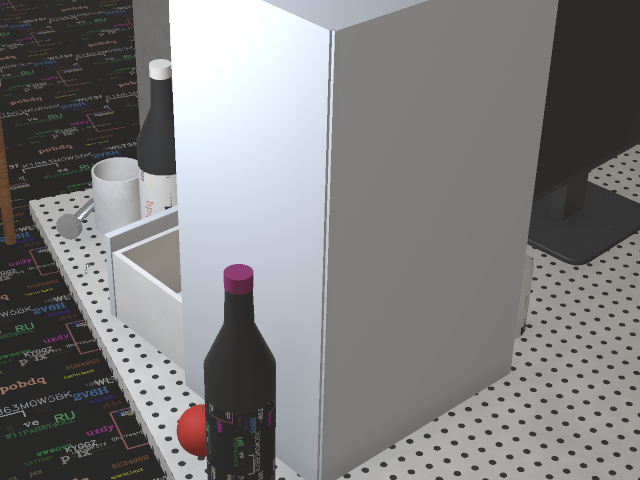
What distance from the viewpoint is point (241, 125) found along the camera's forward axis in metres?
1.29

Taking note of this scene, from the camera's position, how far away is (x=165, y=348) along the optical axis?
161.2 centimetres

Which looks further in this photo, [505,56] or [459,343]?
[459,343]

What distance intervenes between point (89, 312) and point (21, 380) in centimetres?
113.1

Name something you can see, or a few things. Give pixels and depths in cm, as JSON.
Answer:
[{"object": "bottle", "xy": [240, 389], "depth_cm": 128.7}, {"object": "bolt", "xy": [73, 222], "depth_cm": 184.6}]

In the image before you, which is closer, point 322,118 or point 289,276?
point 322,118

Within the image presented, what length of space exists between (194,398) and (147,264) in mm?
214

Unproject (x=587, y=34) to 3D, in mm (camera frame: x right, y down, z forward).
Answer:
(372, -286, 1740)

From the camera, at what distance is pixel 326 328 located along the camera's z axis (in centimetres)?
130.7

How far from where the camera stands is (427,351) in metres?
1.46

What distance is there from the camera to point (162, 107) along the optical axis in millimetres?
1700

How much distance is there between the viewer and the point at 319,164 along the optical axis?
1211 mm

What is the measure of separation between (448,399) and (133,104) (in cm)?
260.7

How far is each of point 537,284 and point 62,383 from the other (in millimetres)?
1331

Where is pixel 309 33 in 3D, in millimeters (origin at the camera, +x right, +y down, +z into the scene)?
(-10, -190, 1154)

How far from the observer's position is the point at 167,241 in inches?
66.18

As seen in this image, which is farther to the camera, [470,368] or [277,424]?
[470,368]

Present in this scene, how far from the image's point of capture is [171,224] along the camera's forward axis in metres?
1.68
